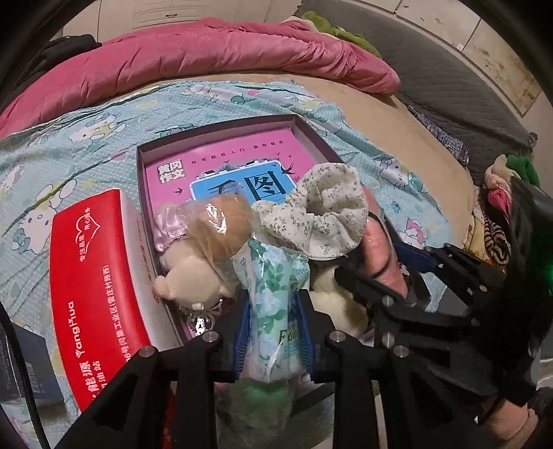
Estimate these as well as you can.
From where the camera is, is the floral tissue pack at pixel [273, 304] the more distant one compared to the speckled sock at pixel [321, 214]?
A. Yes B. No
B.
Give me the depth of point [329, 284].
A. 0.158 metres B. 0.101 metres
A.
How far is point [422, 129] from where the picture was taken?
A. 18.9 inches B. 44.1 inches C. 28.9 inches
C.
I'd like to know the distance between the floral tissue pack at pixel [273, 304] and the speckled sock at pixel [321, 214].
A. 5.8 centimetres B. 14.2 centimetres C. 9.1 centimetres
C.
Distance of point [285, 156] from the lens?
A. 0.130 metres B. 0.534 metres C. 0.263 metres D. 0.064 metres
C.
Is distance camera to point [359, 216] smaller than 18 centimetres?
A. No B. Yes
B.
